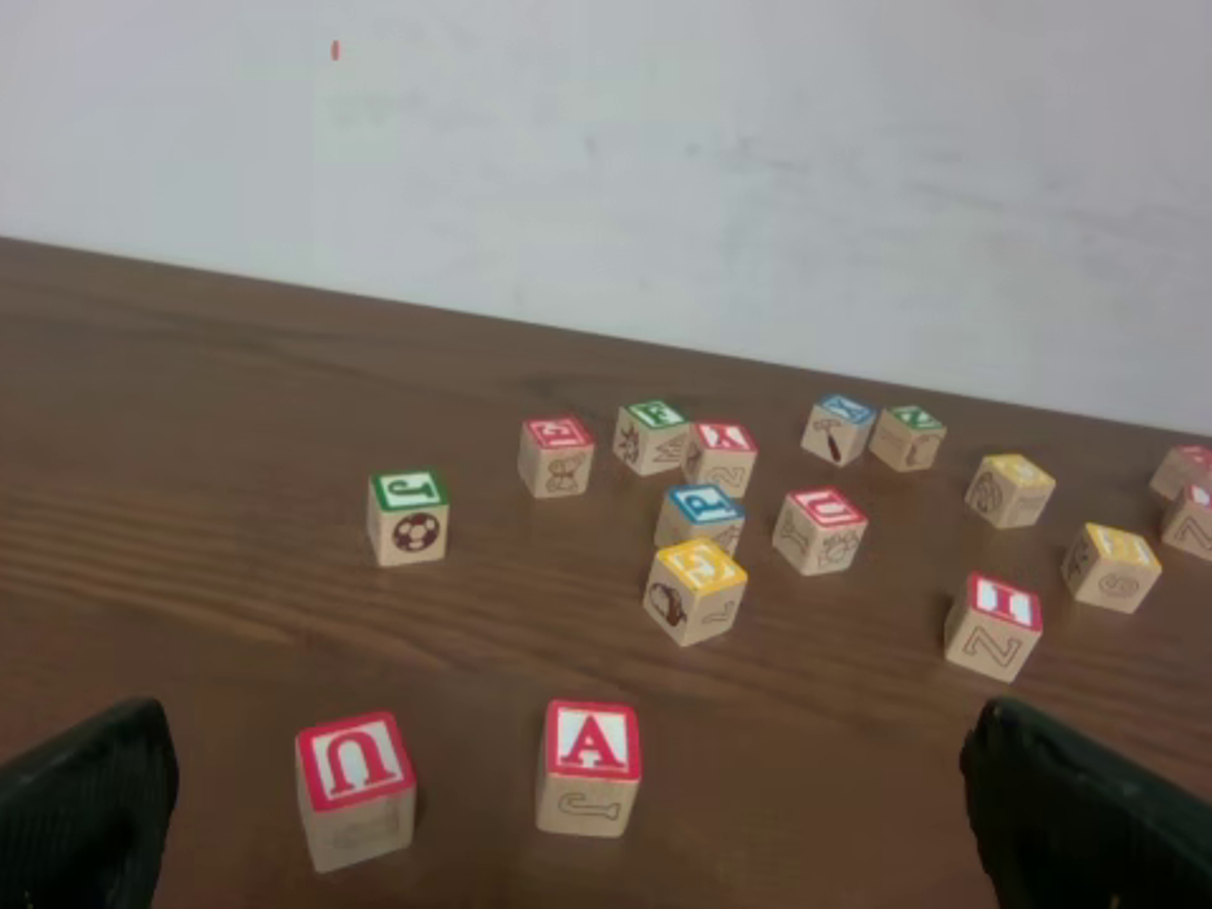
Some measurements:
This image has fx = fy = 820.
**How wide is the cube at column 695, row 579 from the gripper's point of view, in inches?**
1.9 in

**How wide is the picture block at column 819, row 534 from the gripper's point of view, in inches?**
1.6 in

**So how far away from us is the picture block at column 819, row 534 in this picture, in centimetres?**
39.1 cm

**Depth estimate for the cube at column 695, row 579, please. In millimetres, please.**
342 mm

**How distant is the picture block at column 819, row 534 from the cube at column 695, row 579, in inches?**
3.3 in

